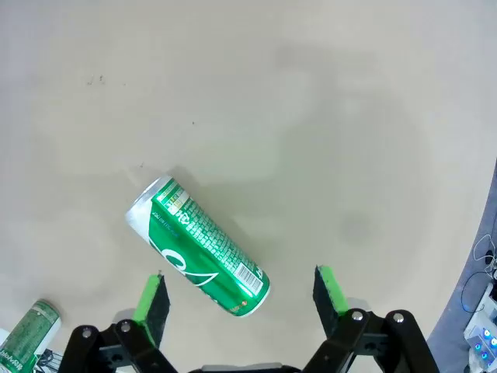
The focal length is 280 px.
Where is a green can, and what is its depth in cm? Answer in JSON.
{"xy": [165, 215], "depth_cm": 19.7}
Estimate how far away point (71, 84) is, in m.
0.209
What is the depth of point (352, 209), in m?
0.247
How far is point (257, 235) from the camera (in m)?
0.257
